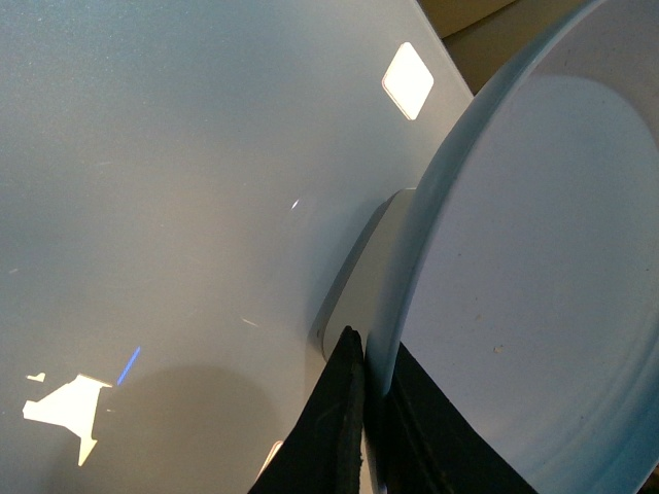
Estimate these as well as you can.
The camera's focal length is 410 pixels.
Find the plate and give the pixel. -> [536, 289]
